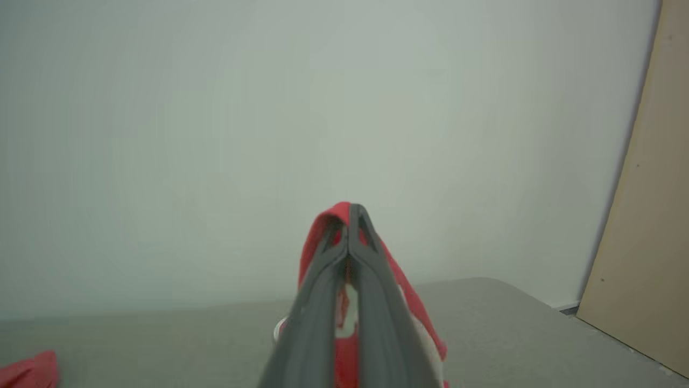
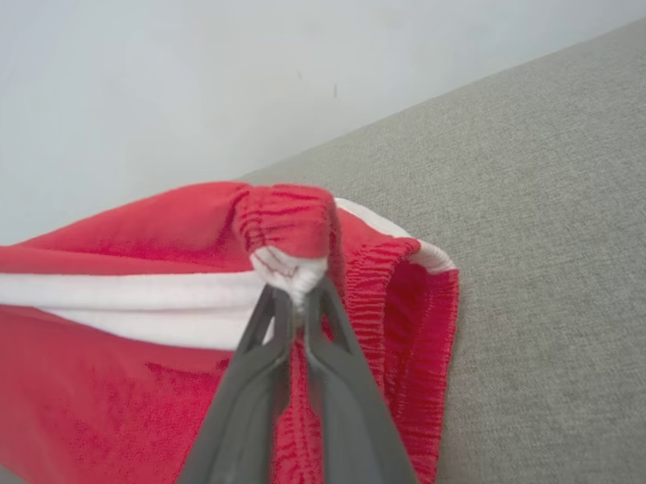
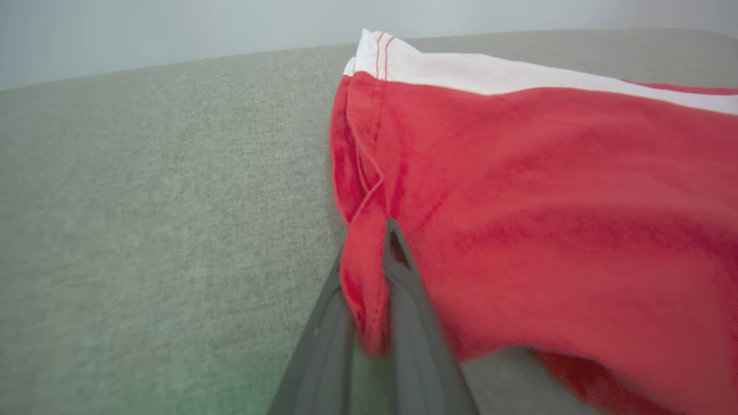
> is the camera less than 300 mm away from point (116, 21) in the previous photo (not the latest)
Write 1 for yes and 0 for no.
0
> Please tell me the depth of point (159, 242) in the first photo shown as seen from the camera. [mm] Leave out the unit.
529
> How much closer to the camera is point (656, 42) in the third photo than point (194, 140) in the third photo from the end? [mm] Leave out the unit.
306
